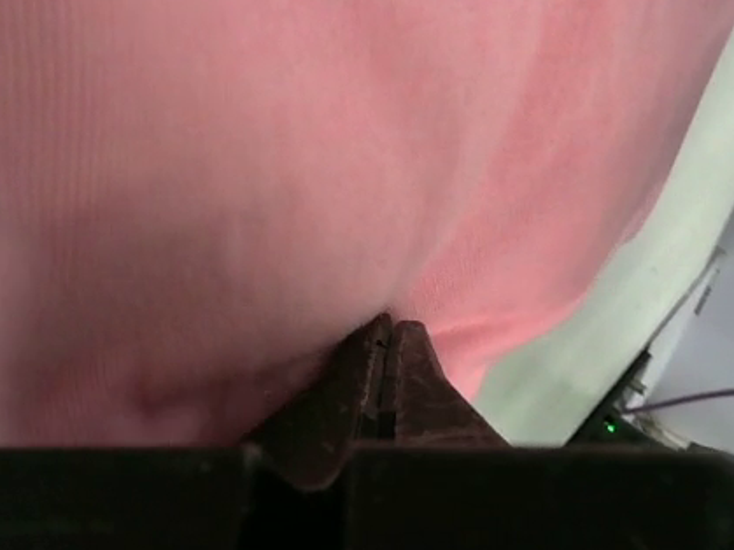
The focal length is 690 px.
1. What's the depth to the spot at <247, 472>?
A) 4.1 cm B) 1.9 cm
A
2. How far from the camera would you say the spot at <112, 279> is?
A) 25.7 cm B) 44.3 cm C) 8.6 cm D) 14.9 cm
C
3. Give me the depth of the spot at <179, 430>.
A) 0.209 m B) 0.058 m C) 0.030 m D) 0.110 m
D
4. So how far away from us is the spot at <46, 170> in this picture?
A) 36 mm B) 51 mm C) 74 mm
C
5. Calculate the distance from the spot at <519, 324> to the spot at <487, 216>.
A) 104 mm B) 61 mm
B
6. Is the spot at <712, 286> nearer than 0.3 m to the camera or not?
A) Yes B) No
B
